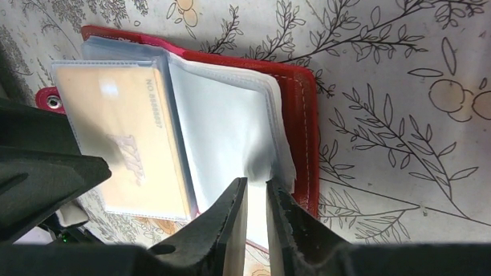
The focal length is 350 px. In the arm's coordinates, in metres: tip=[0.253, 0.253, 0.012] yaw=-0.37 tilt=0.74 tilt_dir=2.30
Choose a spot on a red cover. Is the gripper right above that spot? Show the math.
Red cover: at (294, 77)
Where the gripper would land: (258, 183)
Gap right in the picture: about 0.012 m
Gap up in the picture: about 0.050 m
Picture right, in the arm's axes = (cos(yaw), sin(yaw)) = (cos(-0.37), sin(-0.37)) = (0.932, -0.362)
Picture up, in the arm's axes = (-sin(yaw), cos(yaw)) = (0.362, 0.932)
Move = gap right * picture right + gap up * picture up = 0.012 * (0.932, -0.362) + 0.050 * (0.362, 0.932) = (0.029, 0.042) m
Target = tip + move = (0.253, 0.253) + (0.029, 0.042) = (0.282, 0.295) m
Distance to move = sqrt(0.029^2 + 0.042^2) = 0.051 m
Lined up (within 0.02 m)? 0.051 >= 0.02, so no
